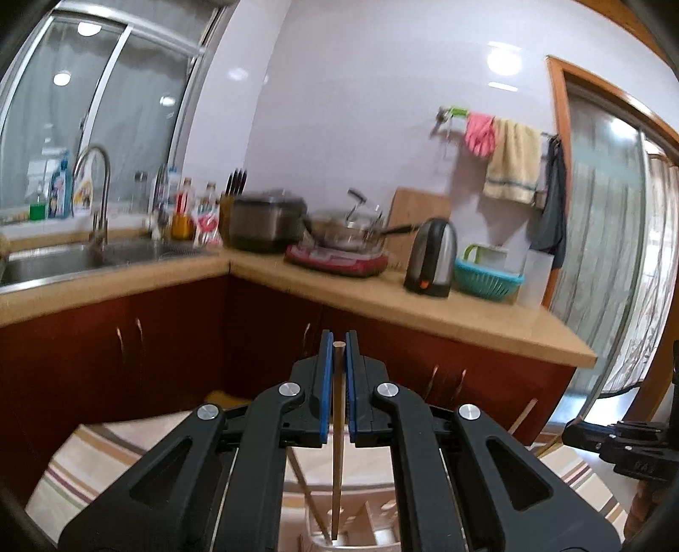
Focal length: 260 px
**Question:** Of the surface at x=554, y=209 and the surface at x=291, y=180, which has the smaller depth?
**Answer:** The surface at x=554, y=209

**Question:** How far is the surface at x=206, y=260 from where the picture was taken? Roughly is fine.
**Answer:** 74 centimeters

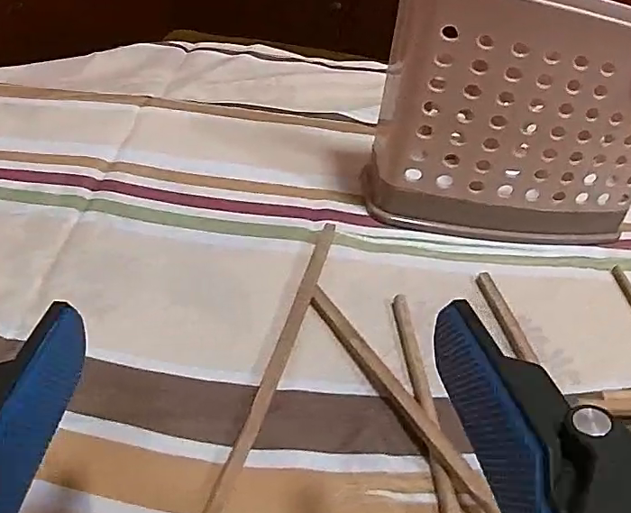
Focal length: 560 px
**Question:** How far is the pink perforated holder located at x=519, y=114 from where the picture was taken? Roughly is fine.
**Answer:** 28 centimeters

